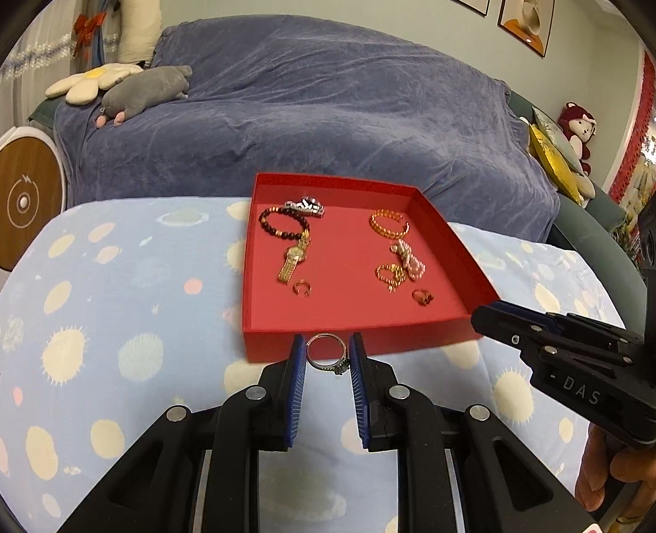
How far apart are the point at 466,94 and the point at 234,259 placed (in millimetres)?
1489

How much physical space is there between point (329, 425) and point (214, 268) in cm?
18.7

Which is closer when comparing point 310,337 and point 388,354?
point 310,337

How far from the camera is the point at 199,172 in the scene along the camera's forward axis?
72.4 cm

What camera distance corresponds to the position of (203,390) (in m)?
0.166

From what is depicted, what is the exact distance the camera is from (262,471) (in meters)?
0.132

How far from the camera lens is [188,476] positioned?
0.156 ft

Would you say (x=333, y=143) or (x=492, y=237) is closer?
(x=492, y=237)

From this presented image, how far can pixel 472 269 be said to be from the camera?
10.39 inches

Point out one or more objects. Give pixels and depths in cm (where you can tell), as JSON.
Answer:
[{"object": "silver ring", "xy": [326, 356]}, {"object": "red tray", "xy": [435, 339], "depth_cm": 21.5}]

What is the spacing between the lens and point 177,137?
656 millimetres

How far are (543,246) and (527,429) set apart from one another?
0.468 meters

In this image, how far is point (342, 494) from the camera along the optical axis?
0.418 ft

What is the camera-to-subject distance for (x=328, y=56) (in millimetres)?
893

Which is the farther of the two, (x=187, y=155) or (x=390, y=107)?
(x=390, y=107)

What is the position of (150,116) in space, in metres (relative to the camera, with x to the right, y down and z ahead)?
(-0.626, -0.541, 0.663)

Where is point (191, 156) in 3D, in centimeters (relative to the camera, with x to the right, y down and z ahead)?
(-42.3, -34.5, 69.2)

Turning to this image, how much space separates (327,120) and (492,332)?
0.818m
